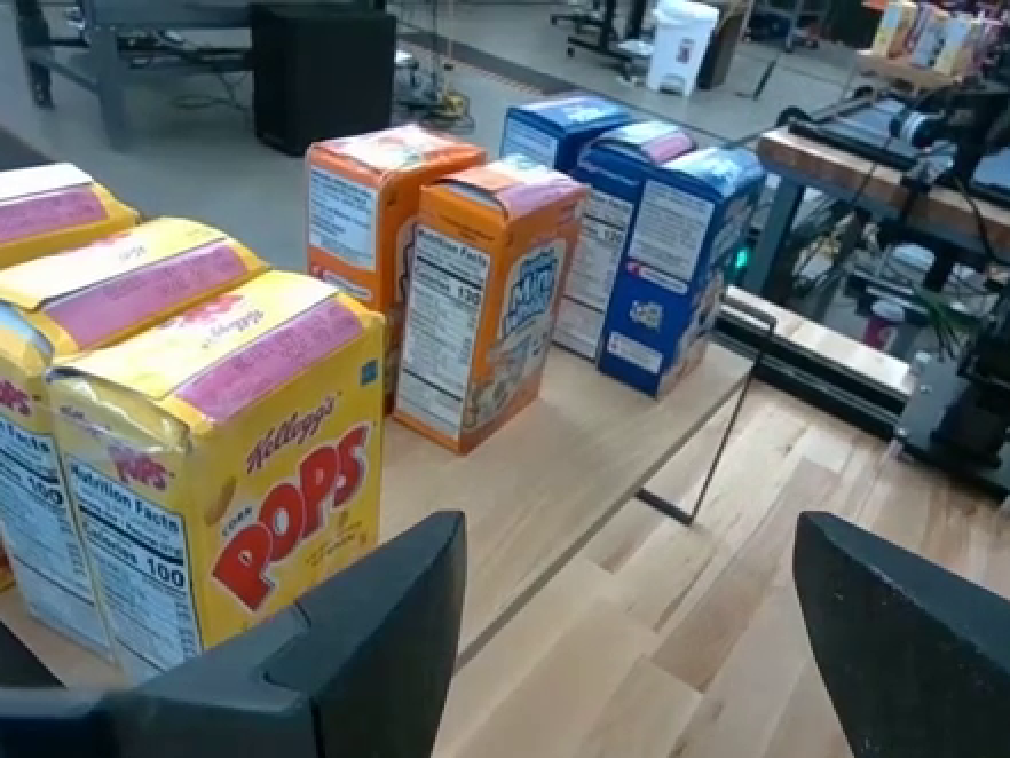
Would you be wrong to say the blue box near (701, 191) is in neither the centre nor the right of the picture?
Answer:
yes
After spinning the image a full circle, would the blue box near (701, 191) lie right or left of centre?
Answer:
right
